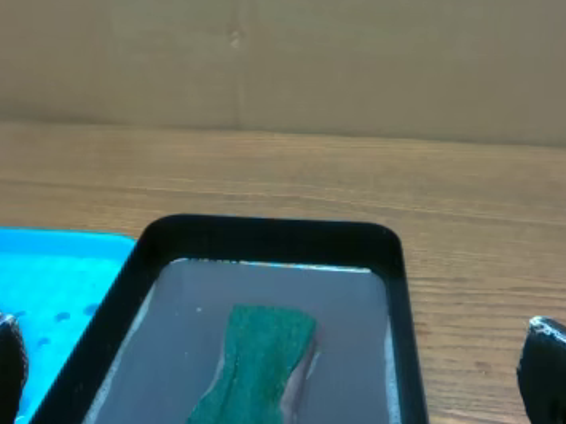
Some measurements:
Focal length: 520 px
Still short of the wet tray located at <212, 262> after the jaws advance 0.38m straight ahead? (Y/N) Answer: N.
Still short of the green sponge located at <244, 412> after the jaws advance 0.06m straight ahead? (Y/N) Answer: Y.
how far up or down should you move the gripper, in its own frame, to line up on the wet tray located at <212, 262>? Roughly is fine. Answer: Down: 17cm.
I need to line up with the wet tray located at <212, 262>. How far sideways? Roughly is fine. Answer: Left: 5cm.
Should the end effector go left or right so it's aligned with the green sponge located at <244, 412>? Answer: Left.
